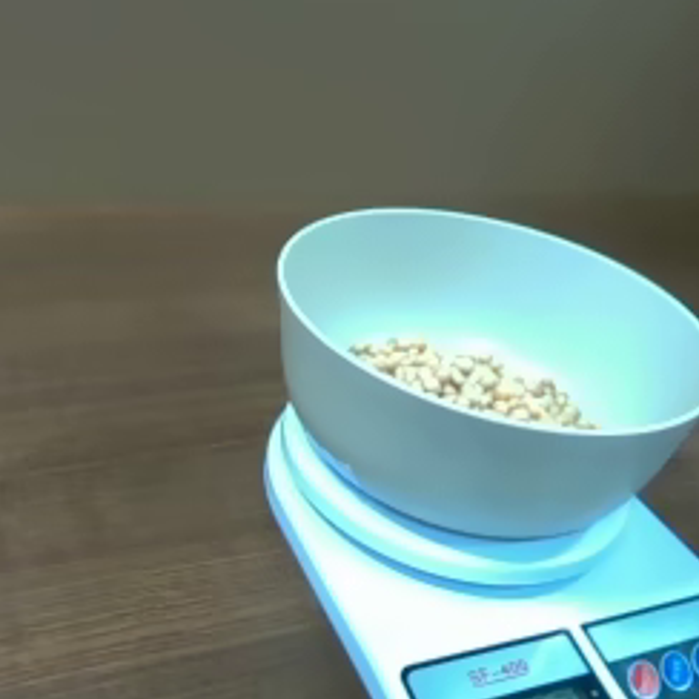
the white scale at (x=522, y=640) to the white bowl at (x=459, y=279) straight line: 170 mm
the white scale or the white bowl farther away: The white bowl
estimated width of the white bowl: 133 mm
